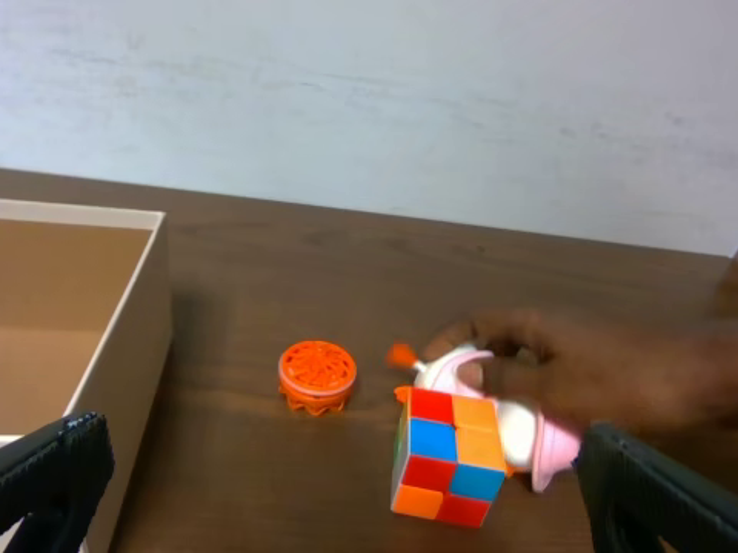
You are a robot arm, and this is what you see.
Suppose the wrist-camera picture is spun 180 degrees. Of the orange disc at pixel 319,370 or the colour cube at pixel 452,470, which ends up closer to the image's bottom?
The orange disc.
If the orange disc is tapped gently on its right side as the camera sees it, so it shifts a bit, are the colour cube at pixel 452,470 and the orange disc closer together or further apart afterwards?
Further apart.
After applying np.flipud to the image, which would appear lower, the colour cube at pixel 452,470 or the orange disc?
The orange disc.
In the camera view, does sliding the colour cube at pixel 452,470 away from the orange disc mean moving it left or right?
Right.
